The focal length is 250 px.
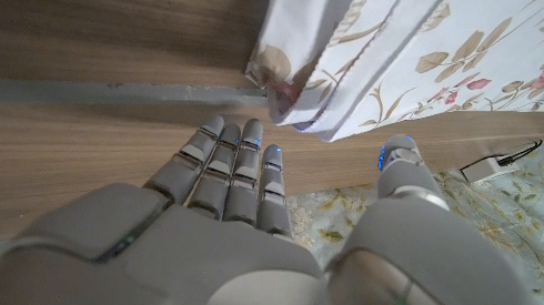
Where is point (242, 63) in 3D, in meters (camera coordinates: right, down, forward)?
(-0.020, -0.055, 0.169)

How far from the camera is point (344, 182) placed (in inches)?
19.92

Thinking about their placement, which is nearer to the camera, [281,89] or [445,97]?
[281,89]

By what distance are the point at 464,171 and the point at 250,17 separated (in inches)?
33.81

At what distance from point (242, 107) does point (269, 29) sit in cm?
9.5

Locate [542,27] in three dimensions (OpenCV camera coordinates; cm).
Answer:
(19.3, -8.3, 18.9)

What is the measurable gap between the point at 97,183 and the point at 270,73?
213 millimetres

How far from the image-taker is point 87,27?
121 mm

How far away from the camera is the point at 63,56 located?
129 mm

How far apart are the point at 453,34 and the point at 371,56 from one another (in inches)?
2.25

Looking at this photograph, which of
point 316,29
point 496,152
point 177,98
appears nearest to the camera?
point 316,29

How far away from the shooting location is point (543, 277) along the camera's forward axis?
558mm

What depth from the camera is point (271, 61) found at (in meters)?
0.130

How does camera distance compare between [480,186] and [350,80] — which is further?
[480,186]

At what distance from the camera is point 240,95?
0.196 meters

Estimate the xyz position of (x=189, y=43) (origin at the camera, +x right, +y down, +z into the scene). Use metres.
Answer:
(-0.049, -0.059, 0.146)

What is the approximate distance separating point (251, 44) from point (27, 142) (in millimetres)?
170

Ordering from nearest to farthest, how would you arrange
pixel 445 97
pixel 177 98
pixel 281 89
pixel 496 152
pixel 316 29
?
pixel 316 29 < pixel 281 89 < pixel 177 98 < pixel 445 97 < pixel 496 152

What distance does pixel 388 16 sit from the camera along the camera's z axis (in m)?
0.124

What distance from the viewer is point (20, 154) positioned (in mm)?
176

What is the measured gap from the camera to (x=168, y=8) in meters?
0.126

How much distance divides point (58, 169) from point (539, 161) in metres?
1.214
